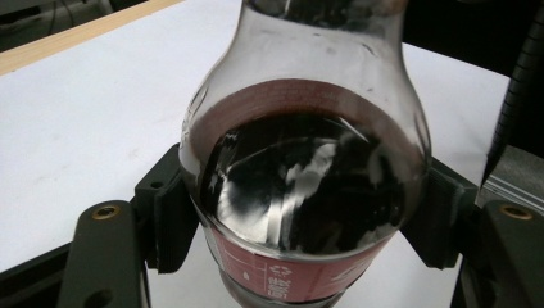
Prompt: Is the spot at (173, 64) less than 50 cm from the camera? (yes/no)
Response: yes

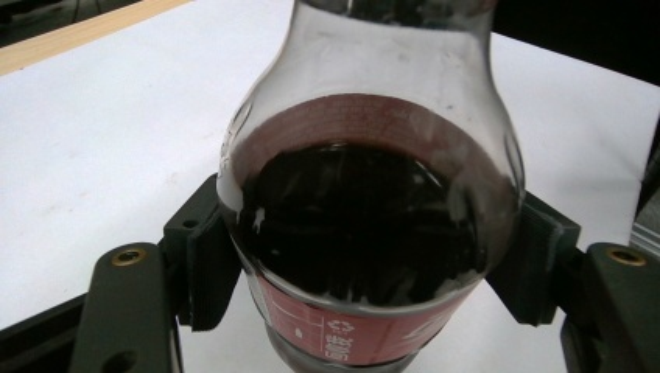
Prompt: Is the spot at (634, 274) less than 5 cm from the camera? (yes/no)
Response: no

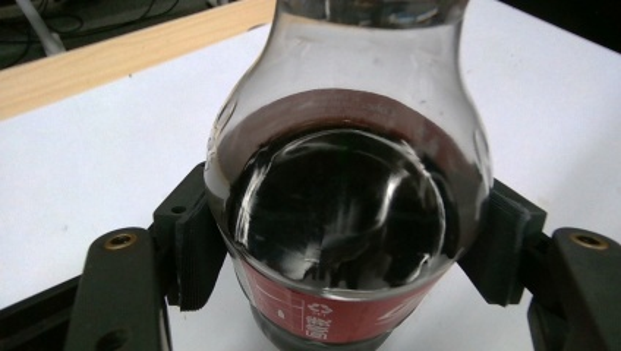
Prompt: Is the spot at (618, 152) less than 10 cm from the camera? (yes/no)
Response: no

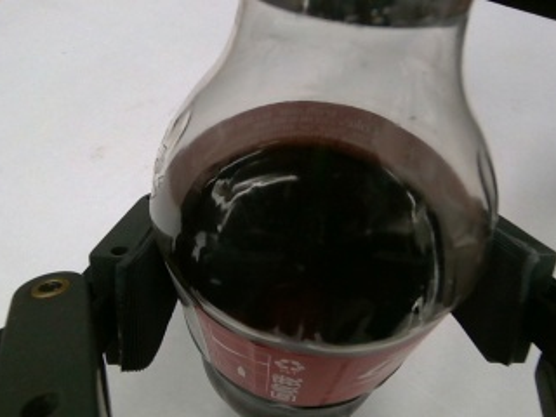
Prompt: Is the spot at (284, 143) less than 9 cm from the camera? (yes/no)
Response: yes

